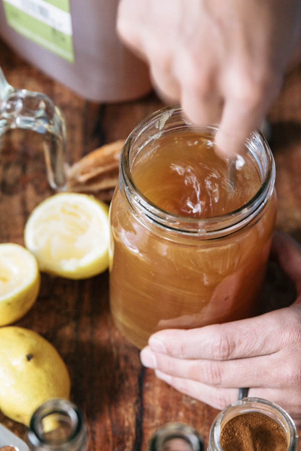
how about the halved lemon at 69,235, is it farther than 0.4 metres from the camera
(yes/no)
Yes

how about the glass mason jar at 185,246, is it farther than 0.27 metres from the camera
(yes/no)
Yes

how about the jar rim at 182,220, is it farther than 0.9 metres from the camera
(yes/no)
No

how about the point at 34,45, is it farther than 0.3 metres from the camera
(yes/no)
Yes

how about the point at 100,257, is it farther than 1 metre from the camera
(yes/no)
No

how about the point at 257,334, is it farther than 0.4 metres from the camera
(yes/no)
Yes

